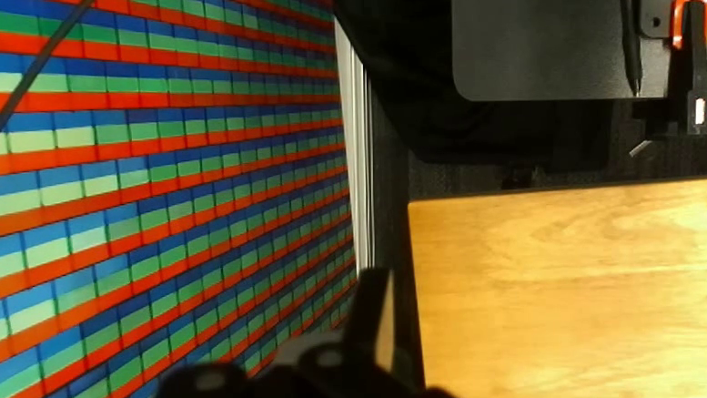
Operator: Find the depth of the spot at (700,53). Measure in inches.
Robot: 18.3
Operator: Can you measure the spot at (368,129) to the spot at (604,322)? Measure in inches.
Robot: 36.9
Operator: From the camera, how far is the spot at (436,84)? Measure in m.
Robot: 1.176
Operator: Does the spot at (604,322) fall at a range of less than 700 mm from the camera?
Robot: Yep
